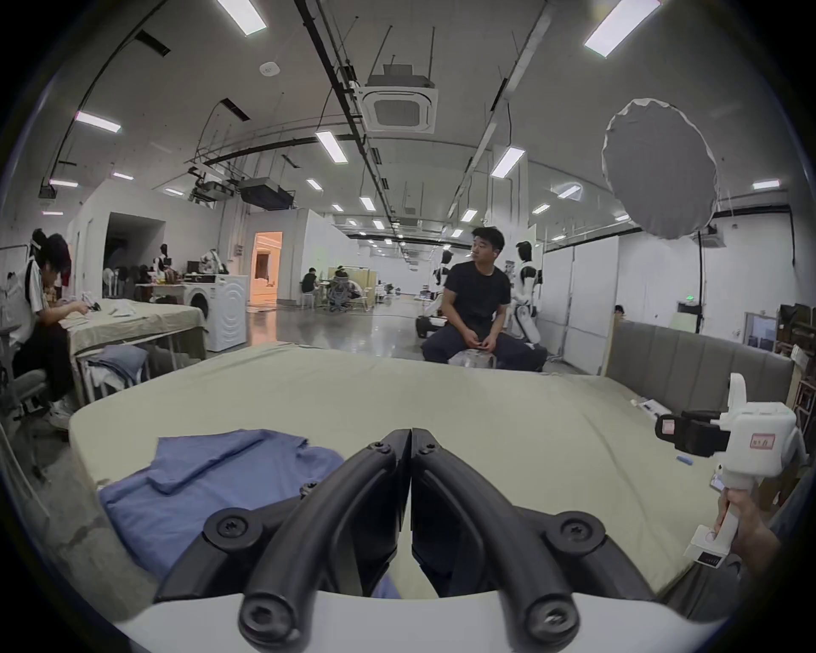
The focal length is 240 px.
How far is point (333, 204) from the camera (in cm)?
711.7
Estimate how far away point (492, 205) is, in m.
5.57
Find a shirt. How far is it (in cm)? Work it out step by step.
Location: (480, 293)
Opposite edges: (449, 272), (497, 308)
Size in pixels = √((497 - 449)² + (308 - 272)²) = 60 px
Actual size ≈ 42.7 cm
Distance = focal length × actual size / size in pixels = 240 × 42.7 / 60 = 170.8 cm
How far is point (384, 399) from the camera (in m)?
0.72
